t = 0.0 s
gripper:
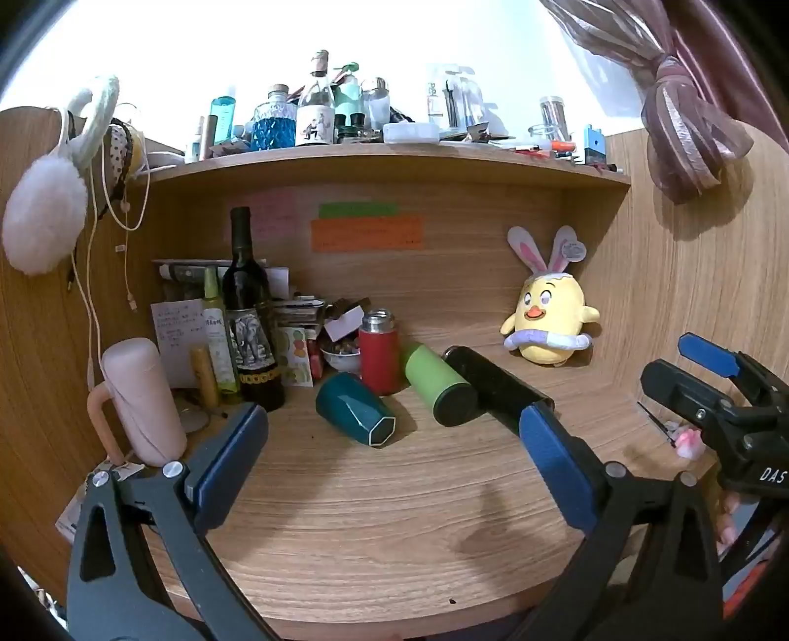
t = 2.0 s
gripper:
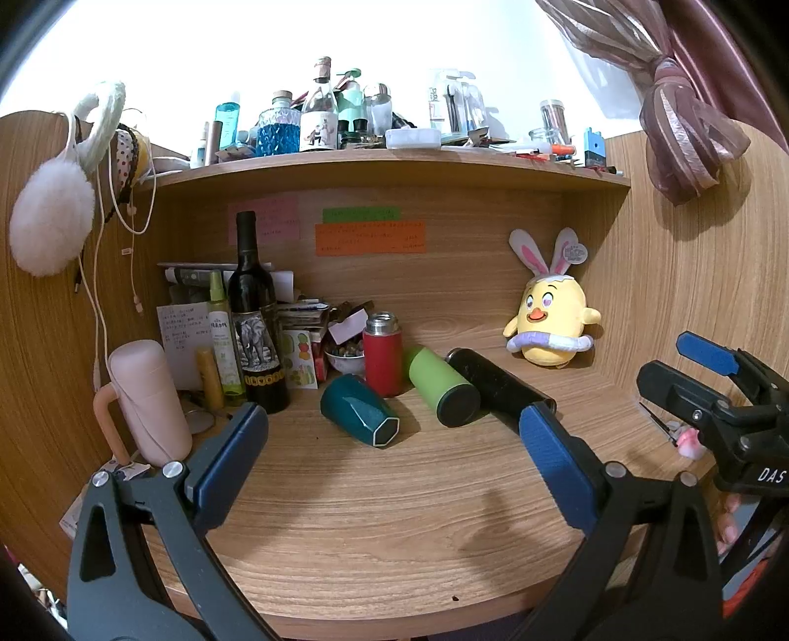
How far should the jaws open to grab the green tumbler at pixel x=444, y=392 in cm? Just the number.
6.1
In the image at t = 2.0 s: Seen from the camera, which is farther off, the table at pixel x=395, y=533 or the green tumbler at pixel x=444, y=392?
green tumbler
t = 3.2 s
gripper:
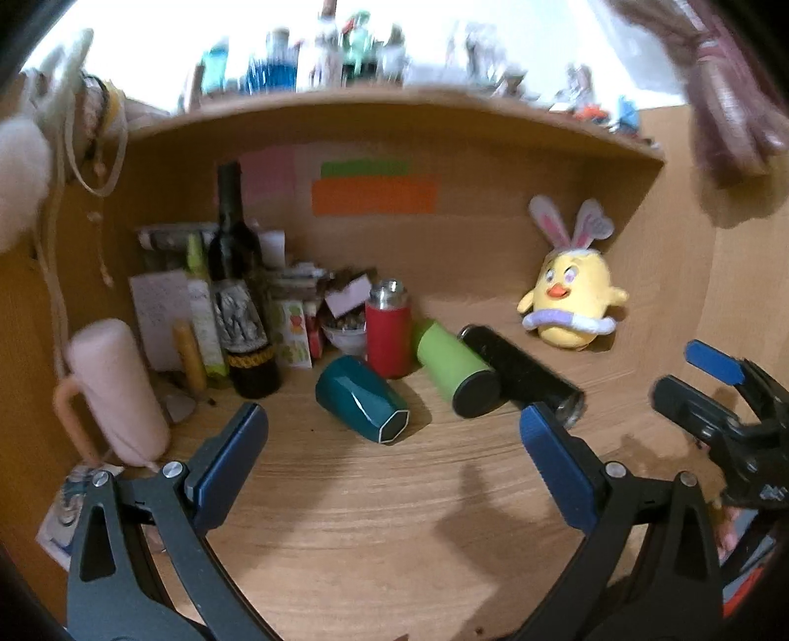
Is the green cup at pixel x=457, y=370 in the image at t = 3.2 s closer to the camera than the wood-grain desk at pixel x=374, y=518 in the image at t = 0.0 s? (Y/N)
N
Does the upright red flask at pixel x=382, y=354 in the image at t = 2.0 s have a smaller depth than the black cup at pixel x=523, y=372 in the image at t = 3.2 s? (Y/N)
N
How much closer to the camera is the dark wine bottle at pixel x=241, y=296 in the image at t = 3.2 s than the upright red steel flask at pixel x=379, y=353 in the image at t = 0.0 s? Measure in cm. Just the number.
13.5
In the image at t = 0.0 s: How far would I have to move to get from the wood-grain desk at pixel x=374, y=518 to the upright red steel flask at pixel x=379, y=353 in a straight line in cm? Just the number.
24.5
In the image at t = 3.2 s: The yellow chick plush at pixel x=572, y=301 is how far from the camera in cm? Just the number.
43.2
